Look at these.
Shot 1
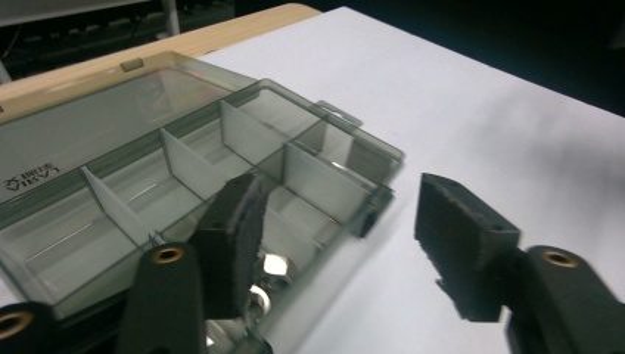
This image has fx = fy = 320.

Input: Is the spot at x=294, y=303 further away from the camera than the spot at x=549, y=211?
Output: Nope
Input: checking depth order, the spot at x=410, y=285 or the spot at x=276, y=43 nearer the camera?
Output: The spot at x=410, y=285
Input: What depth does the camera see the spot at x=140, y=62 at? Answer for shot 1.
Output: Approx. 12.4 inches
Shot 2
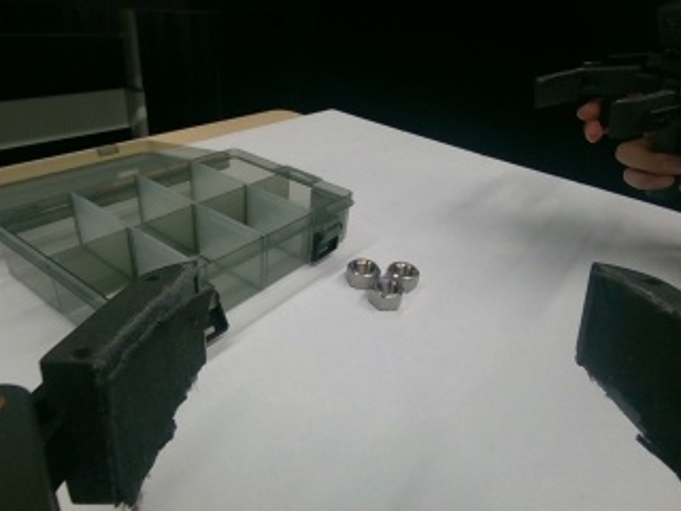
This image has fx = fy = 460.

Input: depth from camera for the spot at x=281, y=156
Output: Approx. 20.3 inches
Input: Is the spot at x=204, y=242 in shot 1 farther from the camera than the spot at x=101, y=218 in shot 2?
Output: Nope
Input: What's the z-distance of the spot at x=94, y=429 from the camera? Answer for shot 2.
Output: Approx. 2.5 inches
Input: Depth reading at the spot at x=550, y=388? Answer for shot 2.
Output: Approx. 10.4 inches
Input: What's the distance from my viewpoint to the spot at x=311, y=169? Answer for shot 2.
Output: Approx. 19.5 inches
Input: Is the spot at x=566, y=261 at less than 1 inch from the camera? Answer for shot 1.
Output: Nope
